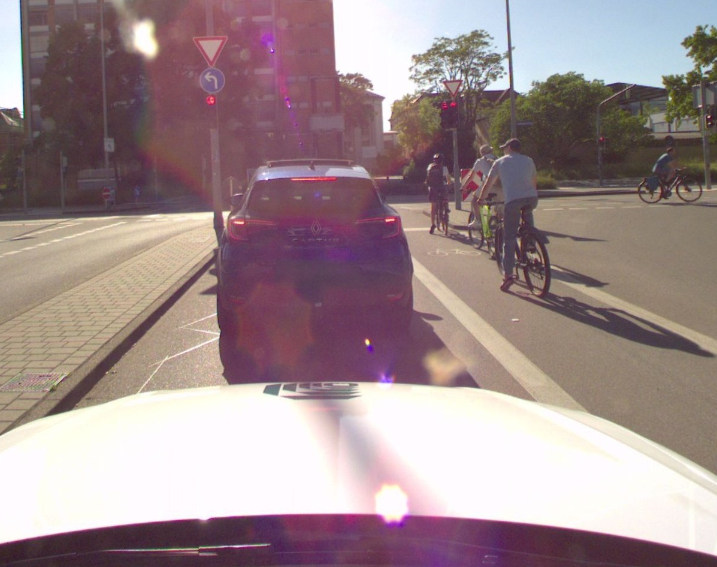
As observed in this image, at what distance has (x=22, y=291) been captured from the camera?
24.5ft

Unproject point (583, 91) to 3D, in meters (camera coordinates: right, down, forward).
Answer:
(15.97, -13.61, 41.55)

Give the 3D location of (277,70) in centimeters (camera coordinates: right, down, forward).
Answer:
(-1123, -2840, 7488)

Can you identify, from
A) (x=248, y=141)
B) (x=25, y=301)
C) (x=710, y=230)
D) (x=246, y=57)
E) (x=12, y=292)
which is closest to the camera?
(x=25, y=301)

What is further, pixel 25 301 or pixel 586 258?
pixel 586 258

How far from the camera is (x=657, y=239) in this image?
11.5 metres

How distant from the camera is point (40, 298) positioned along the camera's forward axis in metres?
6.96

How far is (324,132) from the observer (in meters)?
65.2

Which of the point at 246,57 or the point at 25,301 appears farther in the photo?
the point at 246,57

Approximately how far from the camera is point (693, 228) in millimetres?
12893

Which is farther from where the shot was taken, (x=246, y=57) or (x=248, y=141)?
(x=248, y=141)

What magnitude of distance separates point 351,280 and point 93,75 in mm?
49406

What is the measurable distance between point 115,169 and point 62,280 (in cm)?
5108

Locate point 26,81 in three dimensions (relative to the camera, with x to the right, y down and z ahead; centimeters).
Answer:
(-4529, -2640, 7124)

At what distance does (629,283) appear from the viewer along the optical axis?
7653mm

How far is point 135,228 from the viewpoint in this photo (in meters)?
15.8

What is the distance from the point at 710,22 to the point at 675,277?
48382 millimetres

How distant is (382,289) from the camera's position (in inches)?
201

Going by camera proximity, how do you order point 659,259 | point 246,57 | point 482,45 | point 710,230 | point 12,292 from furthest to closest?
point 482,45
point 246,57
point 710,230
point 659,259
point 12,292

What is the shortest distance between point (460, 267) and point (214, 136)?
1796 inches

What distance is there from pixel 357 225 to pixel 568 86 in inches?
1727

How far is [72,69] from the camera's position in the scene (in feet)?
150

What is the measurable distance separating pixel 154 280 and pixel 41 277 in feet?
7.76
